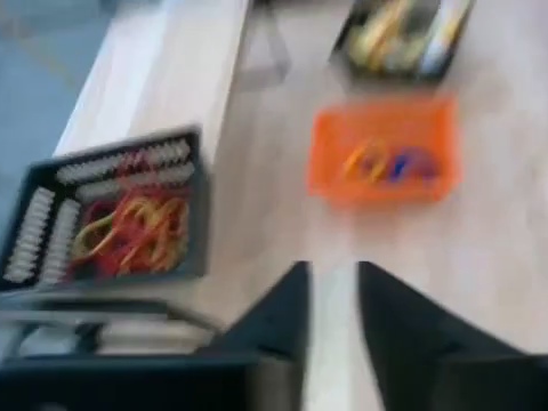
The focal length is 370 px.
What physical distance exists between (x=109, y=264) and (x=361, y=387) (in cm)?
26.3

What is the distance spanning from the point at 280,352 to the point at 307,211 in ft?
1.319

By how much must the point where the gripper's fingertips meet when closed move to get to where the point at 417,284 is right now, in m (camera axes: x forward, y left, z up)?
(0.263, -0.131, -0.062)

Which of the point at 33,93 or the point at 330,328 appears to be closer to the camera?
the point at 330,328

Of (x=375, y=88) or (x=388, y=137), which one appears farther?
(x=375, y=88)

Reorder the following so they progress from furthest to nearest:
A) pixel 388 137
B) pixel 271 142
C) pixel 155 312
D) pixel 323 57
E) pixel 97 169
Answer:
pixel 323 57 > pixel 271 142 > pixel 388 137 > pixel 97 169 > pixel 155 312

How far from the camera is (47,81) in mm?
2180

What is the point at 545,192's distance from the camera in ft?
1.203

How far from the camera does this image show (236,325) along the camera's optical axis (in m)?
0.067

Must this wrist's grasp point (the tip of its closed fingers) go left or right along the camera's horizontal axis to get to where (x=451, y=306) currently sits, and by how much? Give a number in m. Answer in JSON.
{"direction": "right", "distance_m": 0.158}

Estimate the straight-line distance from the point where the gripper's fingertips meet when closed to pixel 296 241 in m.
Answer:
0.335

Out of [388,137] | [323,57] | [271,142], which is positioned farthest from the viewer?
[323,57]

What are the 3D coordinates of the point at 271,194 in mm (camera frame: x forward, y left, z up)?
(486, 3, 14)

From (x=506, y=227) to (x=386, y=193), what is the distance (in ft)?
0.416

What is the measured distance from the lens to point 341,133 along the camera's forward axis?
446mm

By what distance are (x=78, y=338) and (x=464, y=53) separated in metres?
0.618

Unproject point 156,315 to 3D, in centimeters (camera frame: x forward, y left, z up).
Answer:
(28.2, 8.7, -8.3)

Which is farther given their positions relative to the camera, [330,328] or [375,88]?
[375,88]

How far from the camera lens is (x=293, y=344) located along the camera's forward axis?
6.1 cm

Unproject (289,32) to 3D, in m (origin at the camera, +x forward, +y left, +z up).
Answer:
(0.628, -0.027, 0.294)

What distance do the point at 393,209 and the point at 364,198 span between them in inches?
1.48

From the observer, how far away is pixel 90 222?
1.257 feet

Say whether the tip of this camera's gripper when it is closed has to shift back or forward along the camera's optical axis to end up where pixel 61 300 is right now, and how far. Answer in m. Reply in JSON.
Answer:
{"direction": "forward", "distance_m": 0.191}

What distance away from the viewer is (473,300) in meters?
0.346

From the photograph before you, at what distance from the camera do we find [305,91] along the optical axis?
551 millimetres

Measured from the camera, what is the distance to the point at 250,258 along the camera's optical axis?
454mm

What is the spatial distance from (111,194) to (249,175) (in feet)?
0.613
